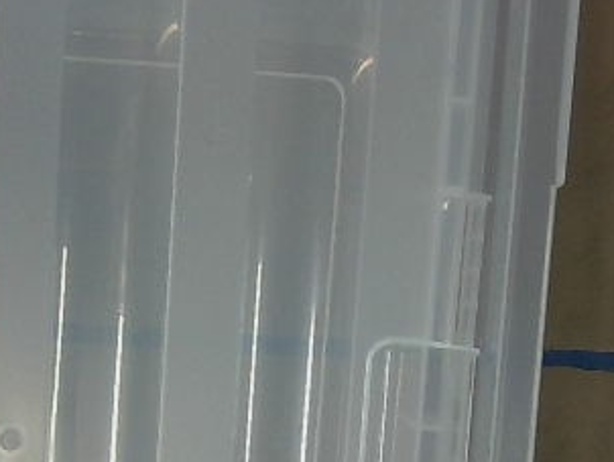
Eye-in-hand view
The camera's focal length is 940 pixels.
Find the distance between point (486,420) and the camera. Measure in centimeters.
approximately 30.9 centimetres

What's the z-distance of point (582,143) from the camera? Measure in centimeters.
approximately 47.8 centimetres

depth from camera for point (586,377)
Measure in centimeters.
approximately 47.3 centimetres

